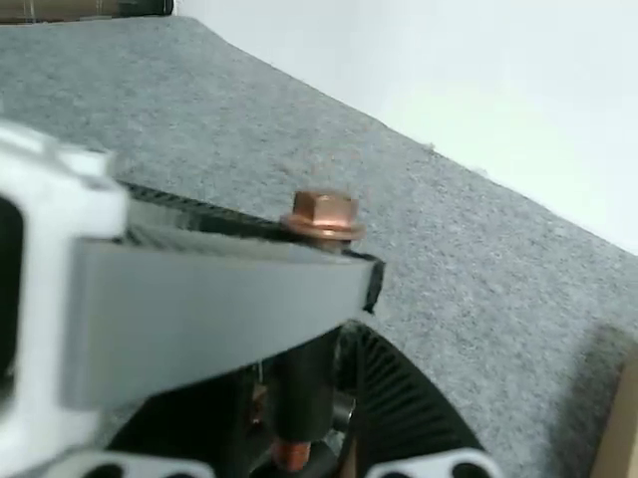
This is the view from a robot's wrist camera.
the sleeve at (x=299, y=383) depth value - 4.5 in
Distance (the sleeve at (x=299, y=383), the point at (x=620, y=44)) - 15.6 in
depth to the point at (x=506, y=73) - 16.7 in
